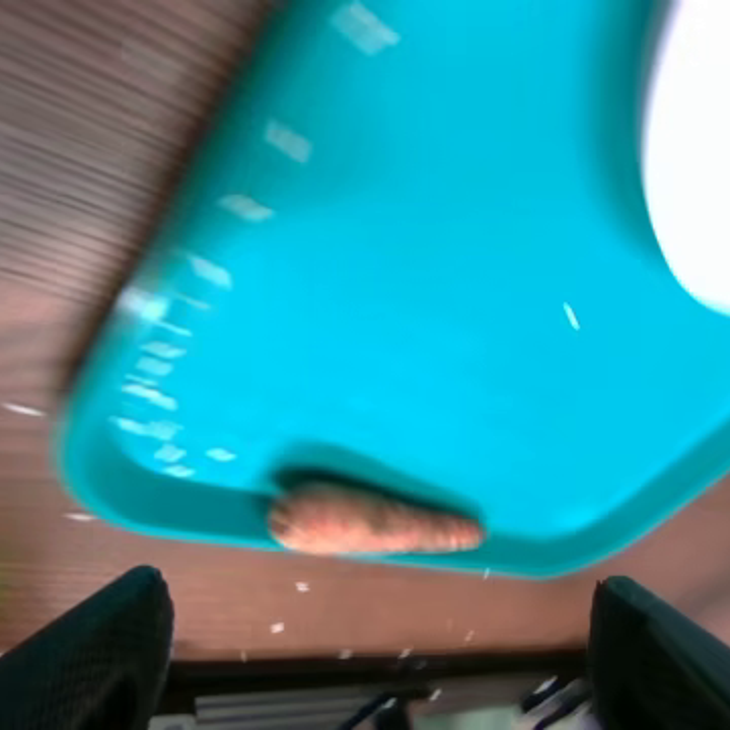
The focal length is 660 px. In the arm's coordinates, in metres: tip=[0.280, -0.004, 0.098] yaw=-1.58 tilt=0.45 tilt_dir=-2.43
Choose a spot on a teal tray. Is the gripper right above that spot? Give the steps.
Teal tray: at (406, 321)
Where the gripper would land: (254, 214)
Offset right in the picture ≈ 0.042 m
Offset up in the picture ≈ -0.047 m
Picture right, in the arm's axes = (cos(yaw), sin(yaw)) = (cos(-1.58), sin(-1.58)) = (-0.009, -1.000)
Picture up, in the arm's axes = (-sin(yaw), cos(yaw)) = (1.000, -0.009)
Move = offset right × picture right + offset up × picture up = 0.042 × (-0.009, -1.000) + (-0.047) × (1.000, -0.009) = (-0.047, -0.042) m
New position = tip + move = (0.280, -0.004) + (-0.047, -0.042) = (0.233, -0.046) m
Length of the move = √((-0.047)² + (-0.042)²) = 0.063 m
Lined up (within 0.02 m)? 0.063 ≥ 0.02, so no
